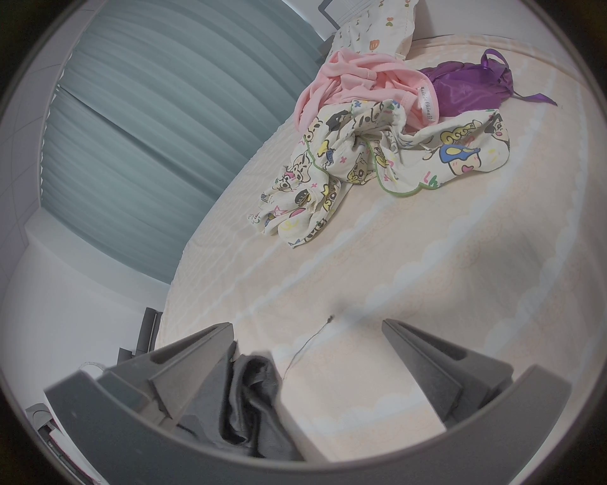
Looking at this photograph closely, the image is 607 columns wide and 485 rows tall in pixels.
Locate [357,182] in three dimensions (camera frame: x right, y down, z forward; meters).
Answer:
(0.070, -0.076, 0.196)

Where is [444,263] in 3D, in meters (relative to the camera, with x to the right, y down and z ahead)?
(0.105, 0.015, 0.099)

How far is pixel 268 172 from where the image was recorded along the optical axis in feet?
1.62

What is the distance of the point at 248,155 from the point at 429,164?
1.45 meters

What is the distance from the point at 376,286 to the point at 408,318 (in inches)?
1.45

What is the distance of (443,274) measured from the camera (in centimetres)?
9.6

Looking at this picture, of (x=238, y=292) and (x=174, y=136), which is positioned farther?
(x=174, y=136)

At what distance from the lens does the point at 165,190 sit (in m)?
1.24

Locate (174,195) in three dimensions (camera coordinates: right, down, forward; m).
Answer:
(-1.243, -0.455, 1.303)

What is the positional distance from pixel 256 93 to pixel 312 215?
4.518 feet

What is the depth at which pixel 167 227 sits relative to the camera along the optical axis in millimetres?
1498

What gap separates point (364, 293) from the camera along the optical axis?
0.13 m

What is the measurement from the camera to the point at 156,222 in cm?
141.8

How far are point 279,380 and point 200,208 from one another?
1.74 metres

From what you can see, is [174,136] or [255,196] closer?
[255,196]

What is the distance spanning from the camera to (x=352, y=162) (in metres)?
0.16

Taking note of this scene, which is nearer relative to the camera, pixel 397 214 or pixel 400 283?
pixel 400 283

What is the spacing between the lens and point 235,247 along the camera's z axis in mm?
380

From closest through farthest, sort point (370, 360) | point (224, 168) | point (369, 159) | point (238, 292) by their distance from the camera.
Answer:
1. point (370, 360)
2. point (369, 159)
3. point (238, 292)
4. point (224, 168)

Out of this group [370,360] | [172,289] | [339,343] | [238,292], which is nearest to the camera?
[370,360]

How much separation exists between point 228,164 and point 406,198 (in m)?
1.50

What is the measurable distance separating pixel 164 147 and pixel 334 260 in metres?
1.67

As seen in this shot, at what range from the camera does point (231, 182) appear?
1022mm
